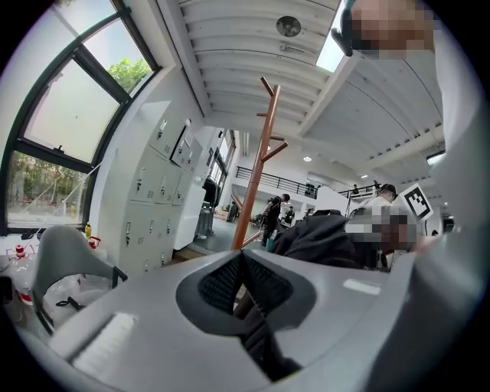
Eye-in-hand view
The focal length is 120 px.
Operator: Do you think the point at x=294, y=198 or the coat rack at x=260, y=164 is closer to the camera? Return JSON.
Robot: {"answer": "coat rack at x=260, y=164"}
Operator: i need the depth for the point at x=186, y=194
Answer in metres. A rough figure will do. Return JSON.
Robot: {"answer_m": 1.5}
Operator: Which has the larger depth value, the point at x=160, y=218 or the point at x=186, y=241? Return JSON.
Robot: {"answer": "point at x=186, y=241"}
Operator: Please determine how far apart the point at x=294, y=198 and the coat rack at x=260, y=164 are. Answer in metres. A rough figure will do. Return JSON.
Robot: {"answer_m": 5.8}
